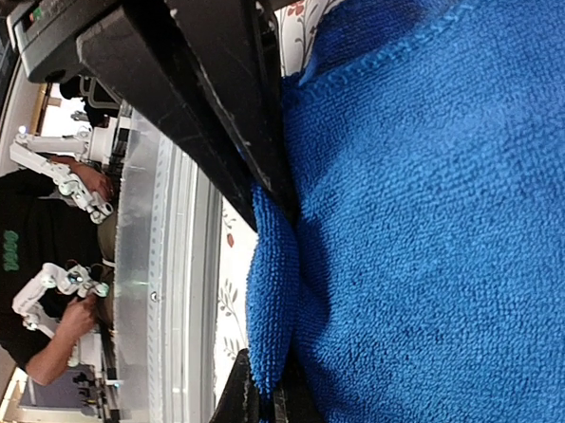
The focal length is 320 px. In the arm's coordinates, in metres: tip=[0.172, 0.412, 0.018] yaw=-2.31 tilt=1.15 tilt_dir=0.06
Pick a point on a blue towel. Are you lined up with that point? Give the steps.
Blue towel: pixel (411, 288)
Spot straight below the gripper: (270, 360)
Gap right in the picture ≈ 0.049 m
Gap up in the picture ≈ 0.023 m
Picture right, in the arm's axes = (cos(yaw), sin(yaw)) = (cos(-2.31), sin(-2.31)) = (-0.674, -0.739)
Picture up, in the arm's axes = (-sin(yaw), cos(yaw)) = (0.739, -0.674)
Move = gap right × picture right + gap up × picture up = 0.049 × (-0.674, -0.739) + 0.023 × (0.739, -0.674) = (-0.016, -0.052) m
Target = tip + move = (0.172, 0.412) + (-0.016, -0.052) = (0.156, 0.360) m
Distance to move = √((-0.016)² + (-0.052)²) = 0.054 m
Lined up (within 0.02 m)? 0.054 ≥ 0.02, so no
